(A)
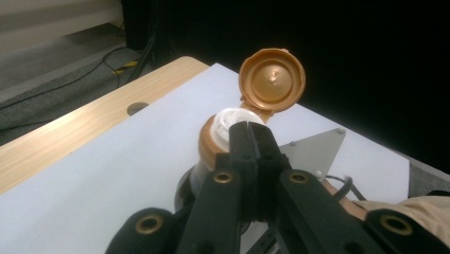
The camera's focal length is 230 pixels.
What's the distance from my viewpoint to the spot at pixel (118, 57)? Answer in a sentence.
The spot at pixel (118, 57) has a depth from the camera of 170.5 centimetres.
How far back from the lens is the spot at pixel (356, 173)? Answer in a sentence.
Seen from the camera, the spot at pixel (356, 173) lies at a depth of 43.2 centimetres.
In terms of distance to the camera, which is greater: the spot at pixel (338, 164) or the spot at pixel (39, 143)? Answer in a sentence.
Looking at the spot at pixel (338, 164) and the spot at pixel (39, 143), the one further back is the spot at pixel (338, 164).
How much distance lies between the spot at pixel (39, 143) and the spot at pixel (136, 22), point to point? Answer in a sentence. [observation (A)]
In the real scene, the spot at pixel (39, 143) and the spot at pixel (136, 22) are separated by 130.9 centimetres, point to point.
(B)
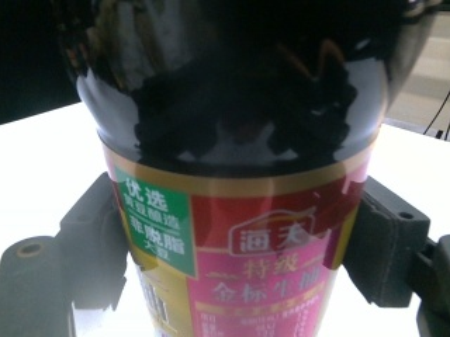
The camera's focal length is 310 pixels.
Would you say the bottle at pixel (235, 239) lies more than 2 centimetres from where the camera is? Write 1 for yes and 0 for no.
1
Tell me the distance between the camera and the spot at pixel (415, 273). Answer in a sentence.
The depth of the spot at pixel (415, 273) is 7.2 centimetres.
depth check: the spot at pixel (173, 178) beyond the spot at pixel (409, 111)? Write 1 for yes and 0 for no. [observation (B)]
0
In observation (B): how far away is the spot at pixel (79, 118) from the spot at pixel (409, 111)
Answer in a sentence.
The distance of the spot at pixel (409, 111) from the spot at pixel (79, 118) is about 130.9 centimetres.
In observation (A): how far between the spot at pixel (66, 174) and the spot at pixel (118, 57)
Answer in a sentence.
The real-world distance between the spot at pixel (66, 174) and the spot at pixel (118, 57) is approximately 160.0 centimetres.
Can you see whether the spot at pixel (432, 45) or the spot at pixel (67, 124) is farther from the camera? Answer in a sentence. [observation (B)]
Between the spot at pixel (67, 124) and the spot at pixel (432, 45), the one that lies farther from the camera is the spot at pixel (432, 45).
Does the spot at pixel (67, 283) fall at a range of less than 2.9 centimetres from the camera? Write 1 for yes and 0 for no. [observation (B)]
0
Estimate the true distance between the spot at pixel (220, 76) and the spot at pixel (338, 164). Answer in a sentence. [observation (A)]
The 3D distance between the spot at pixel (220, 76) and the spot at pixel (338, 164) comes to 33.2 centimetres.
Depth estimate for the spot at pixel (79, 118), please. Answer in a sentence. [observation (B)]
Looking through the camera, the spot at pixel (79, 118) is about 38.7 centimetres away.
